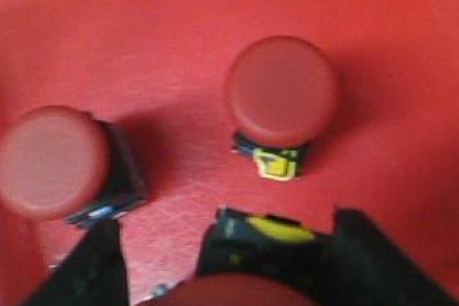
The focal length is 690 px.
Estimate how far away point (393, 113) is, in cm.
29.7
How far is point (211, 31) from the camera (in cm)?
31.3
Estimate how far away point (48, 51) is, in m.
0.318
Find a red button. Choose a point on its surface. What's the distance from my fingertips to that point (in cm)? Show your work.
Where the fingertips would meet: pixel (240, 270), depth ≈ 11.7 cm
Red button: pixel (52, 158), depth ≈ 22.9 cm
Ahead = object depth − fingertip depth = 22.9 − 11.7 = 11.2 cm
Right of the fingertips ≈ -5.9 cm
Down from the fingertips ≈ -0.6 cm
Total distance = √(ahead² + right² + down²) = √(11.2² + (-5.9)² + (-0.6)²) = 12.7 cm
